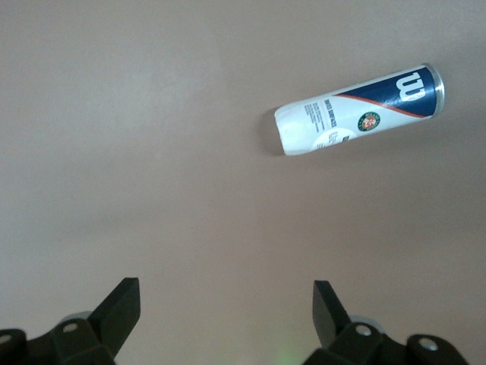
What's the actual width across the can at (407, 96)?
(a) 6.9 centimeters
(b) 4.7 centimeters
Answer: (a) 6.9 centimeters
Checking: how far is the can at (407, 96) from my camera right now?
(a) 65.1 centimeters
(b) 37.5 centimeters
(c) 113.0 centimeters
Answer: (b) 37.5 centimeters
